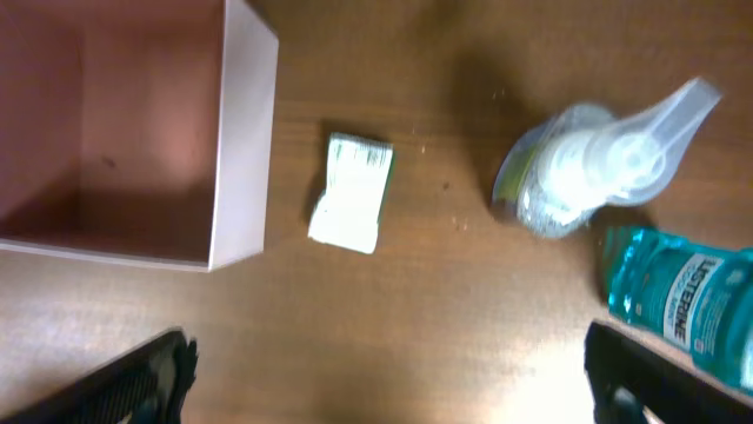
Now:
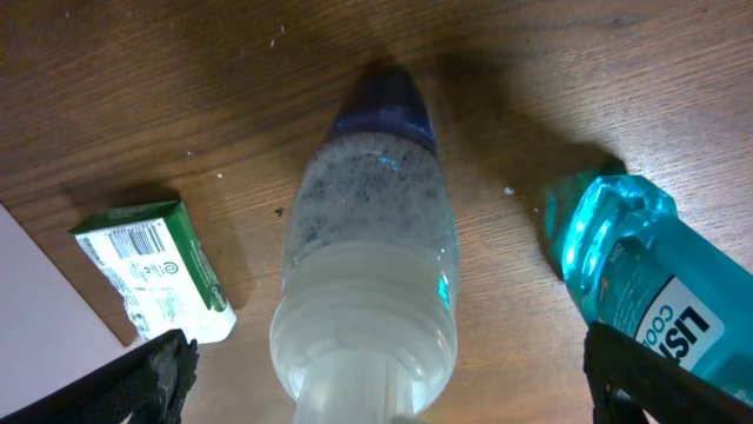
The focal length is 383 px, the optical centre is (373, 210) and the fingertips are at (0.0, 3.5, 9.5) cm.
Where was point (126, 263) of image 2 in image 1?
[353, 165]
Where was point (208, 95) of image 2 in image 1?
[444, 106]
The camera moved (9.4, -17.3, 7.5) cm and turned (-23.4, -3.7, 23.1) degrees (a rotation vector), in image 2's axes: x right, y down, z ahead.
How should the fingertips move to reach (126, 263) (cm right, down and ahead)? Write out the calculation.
Same point in image 1: (353, 165)
Lens distortion: small
Corrected for the turn = (353, 165) rotated by (23.4, 3.7, -23.1) degrees = (324, 2)
Disparity in y = 2 - 263 = -261 px
Pixels from centre = 2 - 210 = -208 px
Depth = (focal length * move down - pixels from centre * move ahead) / disparity = (383 * (-17.3) - (-208) * 7.5) / (-261) = (-6625.9 - (-1560)) / (-261) = -5065.9 / (-261) = 19.4 cm
Right of the camera = (x - centre x) * depth / focal length = (126 - 373) * 19.4 / 383 = -12.5 cm
Down from the camera = (y - centre y) * depth / focal length = (263 - 210) * 19.4 / 383 = 2.7 cm
From the fingertips = (right, down, depth) - fingertips = (-12.5, 2.7, 19.4) - (0.0, 3.5, 9.5) = (-12.5, -0.8, 9.9) cm
Would the fingertips close on that exact spot? no
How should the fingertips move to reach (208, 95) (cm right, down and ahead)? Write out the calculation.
Same point in image 1: (444, 106)
Lens distortion: small
Corrected for the turn = (444, 106) rotated by (23.4, 3.7, -23.1) degrees = (395, -127)
Disparity in y = -127 - 95 = -222 px
Pixels from centre = -127 - 210 = -337 px
Depth = (focal length * move down - pixels from centre * move ahead) / disparity = (383 * (-17.3) - (-337) * 7.5) / (-222) = (-6625.9 - (-2527.5)) / (-222) = -4098.4 / (-222) = 18.5 cm
Right of the camera = (x - centre x) * depth / focal length = (208 - 373) * 18.5 / 383 = -8.0 cm
Down from the camera = (y - centre y) * depth / focal length = (95 - 210) * 18.5 / 383 = -5.6 cm
From the fingertips = (right, down, depth) - fingertips = (-8.0, -5.6, 18.5) - (0.0, 3.5, 9.5) = (-8.0, -9.1, 9.0) cm
Would the fingertips close on that exact spot? no
